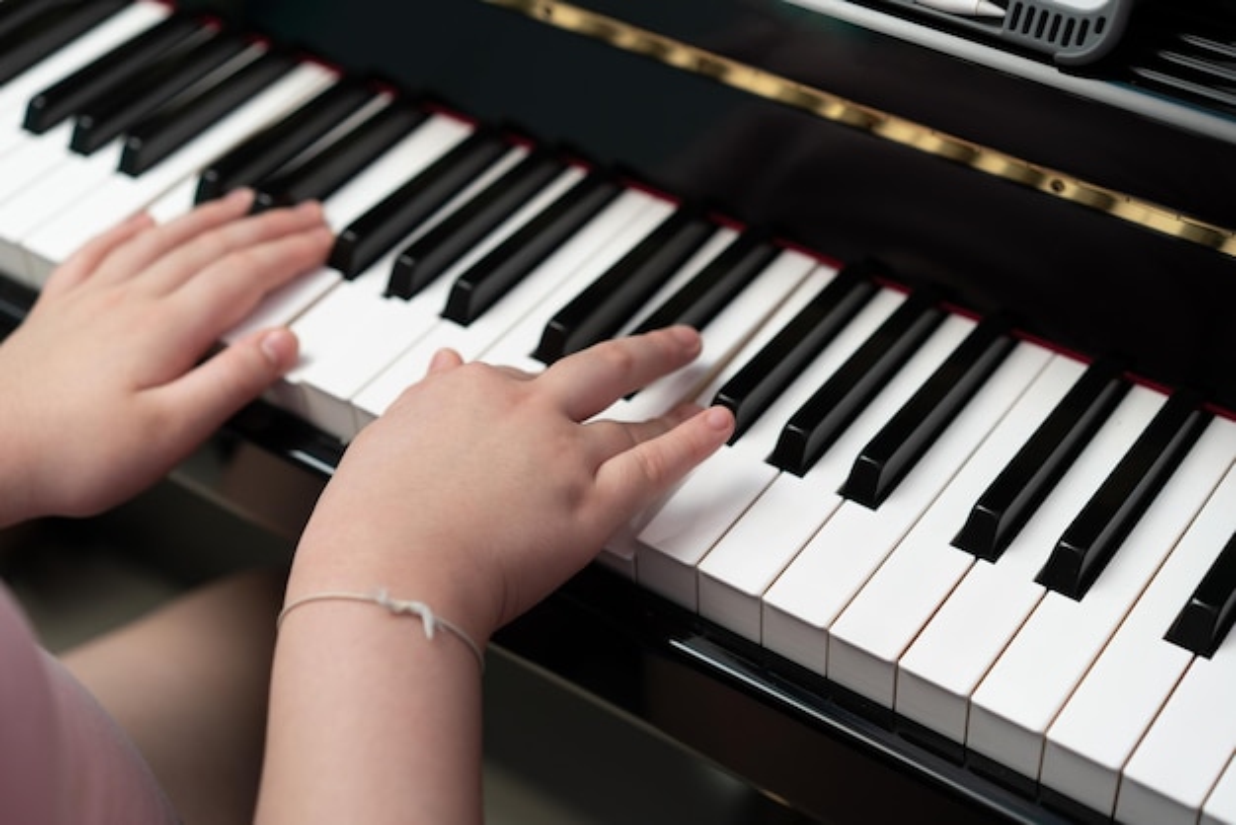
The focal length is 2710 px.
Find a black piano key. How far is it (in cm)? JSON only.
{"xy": [1124, 498], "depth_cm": 78.9}
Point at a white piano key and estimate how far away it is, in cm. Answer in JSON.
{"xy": [938, 527], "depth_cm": 79.0}
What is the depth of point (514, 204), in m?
0.923
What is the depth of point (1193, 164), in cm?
78.8
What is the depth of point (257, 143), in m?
0.955
